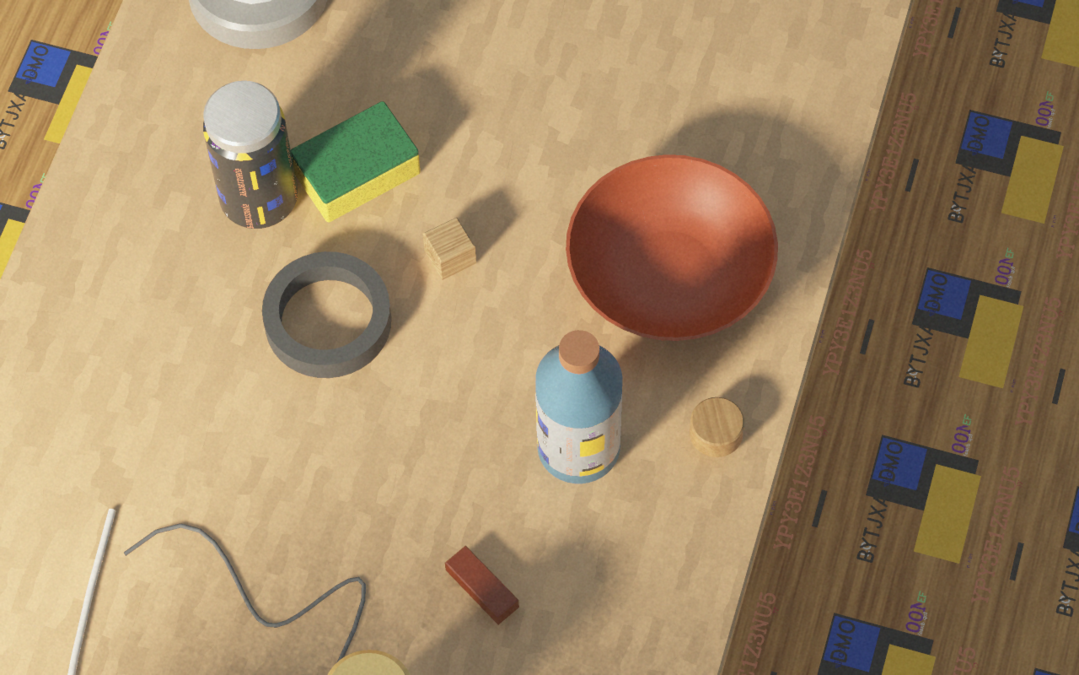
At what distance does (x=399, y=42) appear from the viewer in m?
2.39

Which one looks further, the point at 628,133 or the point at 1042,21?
the point at 1042,21

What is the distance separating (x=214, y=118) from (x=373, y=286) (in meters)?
0.19

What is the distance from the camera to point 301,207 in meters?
2.31

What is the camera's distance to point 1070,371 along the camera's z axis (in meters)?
2.91

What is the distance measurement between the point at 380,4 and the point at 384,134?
0.16 m

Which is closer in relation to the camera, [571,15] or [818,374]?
[571,15]

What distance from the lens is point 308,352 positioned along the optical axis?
2.23m

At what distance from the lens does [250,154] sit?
219.8 cm

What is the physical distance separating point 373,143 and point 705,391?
344 mm

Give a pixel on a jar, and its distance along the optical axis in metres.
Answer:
(249, 154), 2.198 metres

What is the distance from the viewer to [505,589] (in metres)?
2.14

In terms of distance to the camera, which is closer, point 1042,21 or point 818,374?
point 818,374

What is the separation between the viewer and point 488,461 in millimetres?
2205

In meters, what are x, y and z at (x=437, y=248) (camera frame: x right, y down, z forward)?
(-0.083, -0.072, 2.258)

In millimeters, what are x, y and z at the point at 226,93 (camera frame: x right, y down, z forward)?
(-248, -193, 2204)

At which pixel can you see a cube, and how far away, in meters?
(449, 248), 2.258 meters

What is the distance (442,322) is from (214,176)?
22.0 centimetres

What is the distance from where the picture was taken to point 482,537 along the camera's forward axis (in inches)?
85.68
